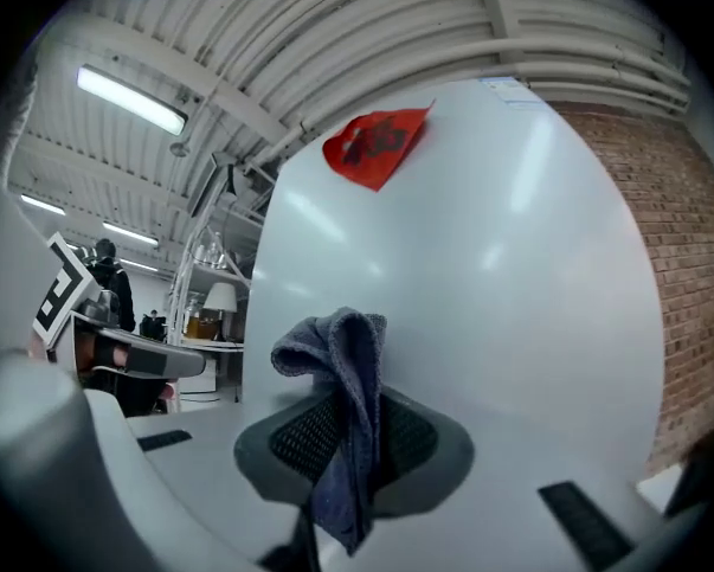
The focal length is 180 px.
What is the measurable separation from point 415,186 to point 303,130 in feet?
4.644

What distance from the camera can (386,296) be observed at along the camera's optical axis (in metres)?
0.157

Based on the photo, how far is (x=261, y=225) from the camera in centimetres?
120.5

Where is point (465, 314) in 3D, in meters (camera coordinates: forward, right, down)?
(0.120, 0.081, 0.021)

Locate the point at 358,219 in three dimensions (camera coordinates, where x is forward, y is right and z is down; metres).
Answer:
(0.198, 0.001, -0.076)

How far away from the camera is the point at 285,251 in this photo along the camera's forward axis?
0.858ft

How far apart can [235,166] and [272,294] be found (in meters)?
2.115

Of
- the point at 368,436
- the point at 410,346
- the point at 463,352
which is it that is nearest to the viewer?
the point at 368,436

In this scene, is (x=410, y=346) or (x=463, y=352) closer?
(x=463, y=352)

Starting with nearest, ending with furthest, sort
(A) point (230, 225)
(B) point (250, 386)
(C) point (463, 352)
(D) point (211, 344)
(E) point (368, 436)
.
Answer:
1. (E) point (368, 436)
2. (C) point (463, 352)
3. (B) point (250, 386)
4. (D) point (211, 344)
5. (A) point (230, 225)

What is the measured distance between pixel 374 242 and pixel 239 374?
195.0cm

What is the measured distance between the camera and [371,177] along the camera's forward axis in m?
0.197

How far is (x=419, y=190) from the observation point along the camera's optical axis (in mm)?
166

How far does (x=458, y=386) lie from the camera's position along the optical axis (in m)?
0.108

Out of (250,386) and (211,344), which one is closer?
(250,386)

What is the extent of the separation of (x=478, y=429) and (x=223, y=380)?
2051 millimetres

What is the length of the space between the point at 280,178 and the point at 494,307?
0.465 meters

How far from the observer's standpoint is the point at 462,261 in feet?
0.428

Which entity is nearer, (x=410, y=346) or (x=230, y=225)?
(x=410, y=346)

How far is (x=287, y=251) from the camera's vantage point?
10.22 inches

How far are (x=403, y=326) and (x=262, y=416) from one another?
9.69 inches

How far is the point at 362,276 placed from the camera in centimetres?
17.5

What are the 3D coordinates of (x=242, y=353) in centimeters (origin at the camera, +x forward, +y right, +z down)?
(150.4, -111.9, 64.7)
